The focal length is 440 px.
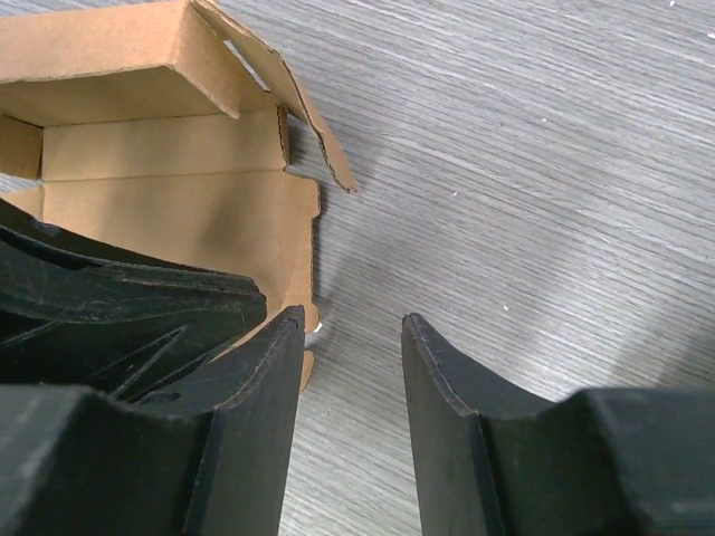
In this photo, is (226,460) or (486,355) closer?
(226,460)

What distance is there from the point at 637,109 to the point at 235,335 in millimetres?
189

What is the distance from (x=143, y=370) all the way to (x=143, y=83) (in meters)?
0.106

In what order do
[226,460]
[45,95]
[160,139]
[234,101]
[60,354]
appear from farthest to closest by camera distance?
1. [160,139]
2. [45,95]
3. [234,101]
4. [60,354]
5. [226,460]

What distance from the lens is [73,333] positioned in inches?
4.38

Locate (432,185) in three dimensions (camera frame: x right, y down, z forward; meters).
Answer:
(0.032, -0.036, 0.191)

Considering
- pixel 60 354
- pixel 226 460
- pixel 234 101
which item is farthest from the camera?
pixel 234 101

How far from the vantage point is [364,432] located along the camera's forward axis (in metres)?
0.191

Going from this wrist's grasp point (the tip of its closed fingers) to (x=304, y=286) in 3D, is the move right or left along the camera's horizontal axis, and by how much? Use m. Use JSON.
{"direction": "left", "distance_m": 0.021}

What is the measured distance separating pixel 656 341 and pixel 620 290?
24 millimetres

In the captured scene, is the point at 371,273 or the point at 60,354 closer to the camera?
the point at 60,354

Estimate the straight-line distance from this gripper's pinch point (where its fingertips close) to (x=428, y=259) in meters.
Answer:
0.056

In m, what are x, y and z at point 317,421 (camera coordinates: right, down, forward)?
(-0.018, 0.068, 0.193)

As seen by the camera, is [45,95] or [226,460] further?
[45,95]

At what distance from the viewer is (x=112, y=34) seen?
0.381 feet

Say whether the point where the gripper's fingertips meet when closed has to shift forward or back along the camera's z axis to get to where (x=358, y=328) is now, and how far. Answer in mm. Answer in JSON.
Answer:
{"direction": "forward", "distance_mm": 43}

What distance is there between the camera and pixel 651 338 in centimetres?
17.7

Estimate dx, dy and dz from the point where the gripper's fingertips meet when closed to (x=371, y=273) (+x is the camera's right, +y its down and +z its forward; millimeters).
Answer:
(8, -16, 43)

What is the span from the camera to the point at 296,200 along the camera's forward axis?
0.196 m

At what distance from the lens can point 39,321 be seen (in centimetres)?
9.9

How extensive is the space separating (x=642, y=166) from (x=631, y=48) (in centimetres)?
5.1

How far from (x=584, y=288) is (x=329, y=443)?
12.8 centimetres

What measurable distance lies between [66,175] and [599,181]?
0.809ft

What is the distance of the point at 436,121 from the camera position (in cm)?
19.1

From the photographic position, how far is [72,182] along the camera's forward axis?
21.2cm

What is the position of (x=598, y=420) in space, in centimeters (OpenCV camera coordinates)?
(1.9, 1.2, 3.4)

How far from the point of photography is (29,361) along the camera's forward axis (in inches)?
4.16
